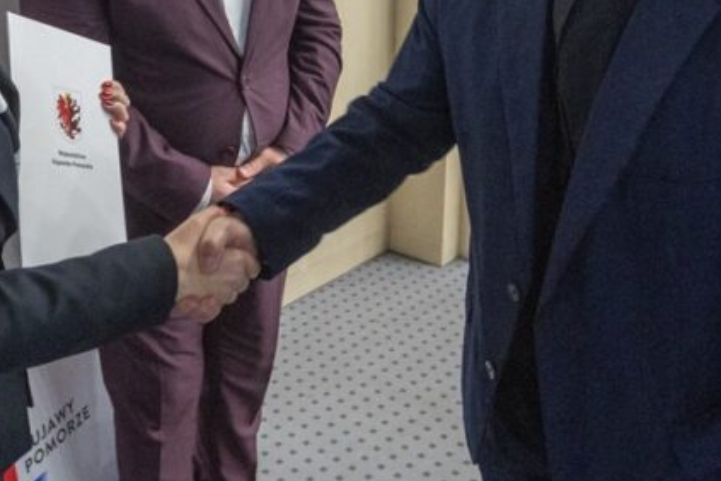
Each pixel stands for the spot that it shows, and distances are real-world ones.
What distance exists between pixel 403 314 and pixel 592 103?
2581 mm

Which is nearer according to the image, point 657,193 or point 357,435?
point 657,193

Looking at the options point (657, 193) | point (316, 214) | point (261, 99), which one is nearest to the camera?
point (657, 193)

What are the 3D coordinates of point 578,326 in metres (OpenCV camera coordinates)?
(0.28, 0.11, 1.24)

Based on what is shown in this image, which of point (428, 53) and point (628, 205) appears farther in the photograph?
point (428, 53)

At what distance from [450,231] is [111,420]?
80.3 inches

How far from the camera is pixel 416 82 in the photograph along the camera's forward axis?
1.56 metres

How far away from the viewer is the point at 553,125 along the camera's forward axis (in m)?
1.26

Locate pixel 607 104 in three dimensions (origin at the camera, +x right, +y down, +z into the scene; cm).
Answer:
(29, -16, 112)

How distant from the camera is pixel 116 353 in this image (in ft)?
6.90

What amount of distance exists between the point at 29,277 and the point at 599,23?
83 centimetres

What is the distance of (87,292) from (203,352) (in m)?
1.04

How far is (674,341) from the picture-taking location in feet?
3.90

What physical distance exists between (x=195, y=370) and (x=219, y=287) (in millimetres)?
732

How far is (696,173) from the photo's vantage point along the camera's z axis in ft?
3.59

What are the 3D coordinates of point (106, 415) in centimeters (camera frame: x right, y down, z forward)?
(-62, 42, 232)

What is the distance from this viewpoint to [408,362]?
3425 millimetres

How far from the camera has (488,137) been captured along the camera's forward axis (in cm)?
131

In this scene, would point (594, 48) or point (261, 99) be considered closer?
point (594, 48)

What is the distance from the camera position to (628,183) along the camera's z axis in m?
1.13

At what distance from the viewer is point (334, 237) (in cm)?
389

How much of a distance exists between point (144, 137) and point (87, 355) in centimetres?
60

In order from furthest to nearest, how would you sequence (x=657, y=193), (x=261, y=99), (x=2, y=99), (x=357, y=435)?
(x=357, y=435) > (x=261, y=99) > (x=2, y=99) > (x=657, y=193)
